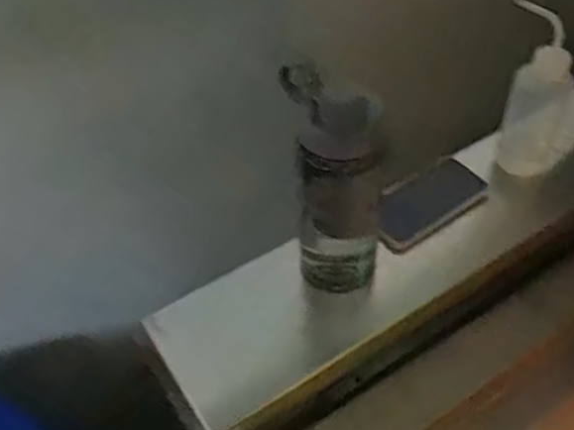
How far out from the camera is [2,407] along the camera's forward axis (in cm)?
136.8

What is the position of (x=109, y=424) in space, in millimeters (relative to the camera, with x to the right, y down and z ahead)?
(-405, 483, 1446)

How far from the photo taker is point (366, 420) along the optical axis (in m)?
0.657

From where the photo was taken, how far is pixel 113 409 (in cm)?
146.7

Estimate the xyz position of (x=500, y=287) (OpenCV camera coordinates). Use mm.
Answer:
(275, 94, 765)

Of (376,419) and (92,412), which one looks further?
(92,412)

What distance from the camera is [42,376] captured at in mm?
1402

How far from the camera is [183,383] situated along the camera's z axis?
67.7 centimetres

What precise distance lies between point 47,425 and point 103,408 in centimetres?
11.8

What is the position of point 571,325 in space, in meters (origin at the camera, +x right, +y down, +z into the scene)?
(0.368, 0.143, 0.757)

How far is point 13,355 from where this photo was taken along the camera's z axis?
139.3 centimetres

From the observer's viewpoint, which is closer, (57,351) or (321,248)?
(321,248)

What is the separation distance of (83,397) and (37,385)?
0.104 m

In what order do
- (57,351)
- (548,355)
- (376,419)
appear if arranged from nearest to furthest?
1. (376,419)
2. (548,355)
3. (57,351)

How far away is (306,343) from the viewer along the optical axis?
70.3cm

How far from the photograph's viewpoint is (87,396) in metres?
1.447

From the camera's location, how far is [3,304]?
4.375ft

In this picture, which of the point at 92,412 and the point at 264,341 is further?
the point at 92,412

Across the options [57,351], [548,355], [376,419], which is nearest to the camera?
[376,419]

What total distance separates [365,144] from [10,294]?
1020mm

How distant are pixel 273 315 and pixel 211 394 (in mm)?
110

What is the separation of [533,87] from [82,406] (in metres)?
1.203
